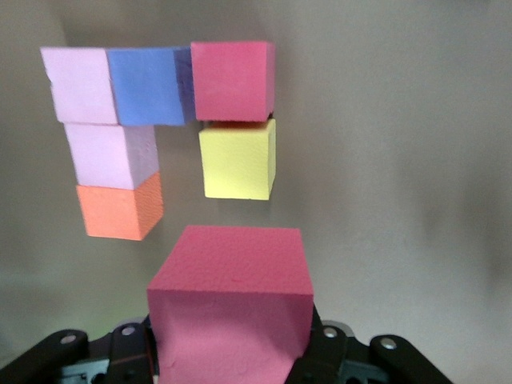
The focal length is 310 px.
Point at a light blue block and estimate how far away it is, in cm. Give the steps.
Pixel: (152, 78)
Opposite edges: (149, 48), (152, 124)
Span in pixels = sqrt((152 - 149)^2 + (124 - 48)^2) = 76 px
Real span: about 6.0 cm
Depth = focal length * real span / span in pixels = 310 * 6.0 / 76 = 24.5 cm
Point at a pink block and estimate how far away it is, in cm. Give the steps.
Pixel: (230, 295)
Opposite edges: (149, 304), (312, 304)
Span in pixels = 312 - 149 = 163 px
Real span: about 5.8 cm
Depth = focal length * real span / span in pixels = 310 * 5.8 / 163 = 11.0 cm
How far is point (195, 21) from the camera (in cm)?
28.3
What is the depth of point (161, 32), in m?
0.292
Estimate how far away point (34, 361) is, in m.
0.094
